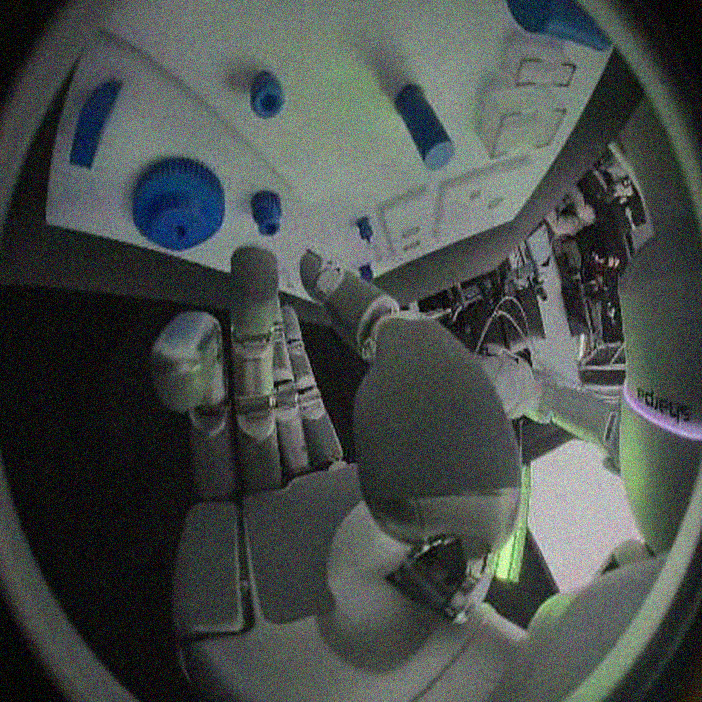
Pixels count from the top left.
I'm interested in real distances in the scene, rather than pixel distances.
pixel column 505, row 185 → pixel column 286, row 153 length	9 in
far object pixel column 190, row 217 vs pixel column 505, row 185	pixel column 505, row 185
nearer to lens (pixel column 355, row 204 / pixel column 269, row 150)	pixel column 269, row 150
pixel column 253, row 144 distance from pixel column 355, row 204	4 in
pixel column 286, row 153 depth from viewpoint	4 in
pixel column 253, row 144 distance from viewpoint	3 in
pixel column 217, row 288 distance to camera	9 in
